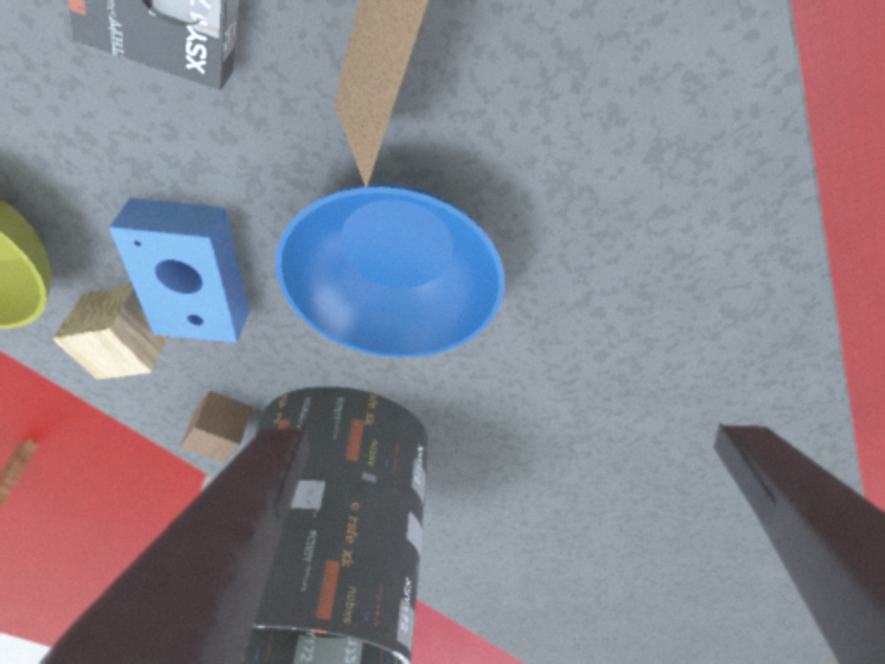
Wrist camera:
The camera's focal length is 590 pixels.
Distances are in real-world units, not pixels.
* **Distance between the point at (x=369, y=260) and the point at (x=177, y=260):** 10.2 centimetres
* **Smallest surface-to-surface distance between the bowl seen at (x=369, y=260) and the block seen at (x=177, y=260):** 3.6 centimetres
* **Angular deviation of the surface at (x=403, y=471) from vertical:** 0 deg
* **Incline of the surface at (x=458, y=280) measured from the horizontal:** 40 deg
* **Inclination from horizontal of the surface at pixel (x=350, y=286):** 39 deg
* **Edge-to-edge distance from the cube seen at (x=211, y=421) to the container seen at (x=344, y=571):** 0.8 centimetres
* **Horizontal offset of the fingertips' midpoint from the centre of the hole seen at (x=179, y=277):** 21.2 centimetres
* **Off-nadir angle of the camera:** 48 deg
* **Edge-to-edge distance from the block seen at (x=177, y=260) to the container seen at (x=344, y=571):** 8.2 centimetres
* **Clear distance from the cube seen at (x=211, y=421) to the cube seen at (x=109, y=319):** 6.9 centimetres
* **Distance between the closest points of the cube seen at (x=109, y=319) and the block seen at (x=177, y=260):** 0.9 centimetres
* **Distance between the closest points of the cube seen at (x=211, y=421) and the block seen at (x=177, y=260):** 9.1 centimetres
